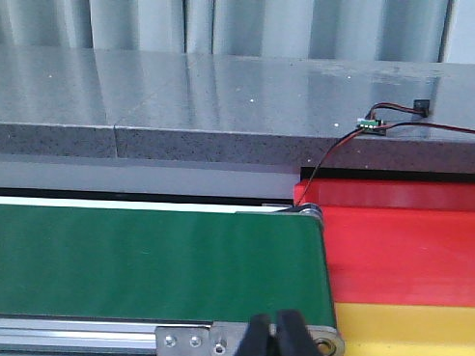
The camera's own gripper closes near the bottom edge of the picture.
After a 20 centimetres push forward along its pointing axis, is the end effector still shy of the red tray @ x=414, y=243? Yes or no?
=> yes
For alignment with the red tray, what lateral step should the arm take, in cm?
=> 15.2 centimetres to the right
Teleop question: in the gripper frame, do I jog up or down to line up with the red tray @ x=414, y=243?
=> down
